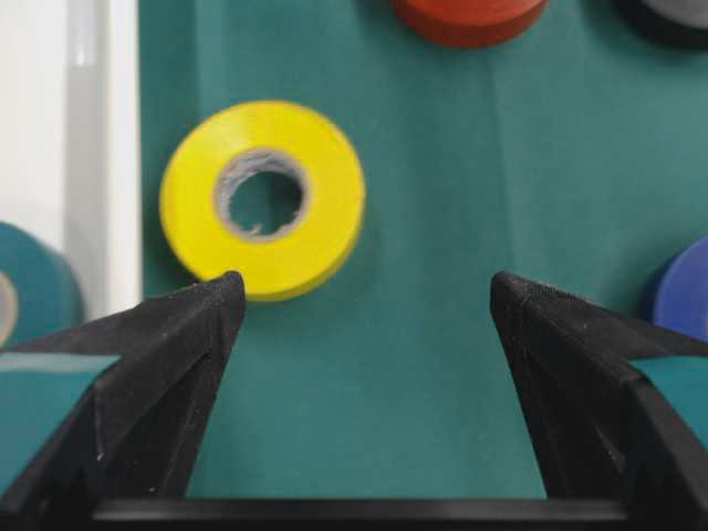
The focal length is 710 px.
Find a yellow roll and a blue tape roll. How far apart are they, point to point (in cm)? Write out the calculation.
Yellow roll: at (254, 137), depth ≈ 26.2 cm
Blue tape roll: at (40, 301), depth ≈ 24.3 cm
Difference in the image plane ≈ 9.4 cm
Depth difference = 26.2 - 24.3 = 1.9 cm
Distance = √(difference in the image plane² + depth difference²) = √(9.4² + 1.9²) = 9.6 cm
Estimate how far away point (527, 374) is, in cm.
14.3
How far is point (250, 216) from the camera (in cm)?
27.2
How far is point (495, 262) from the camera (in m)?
0.267
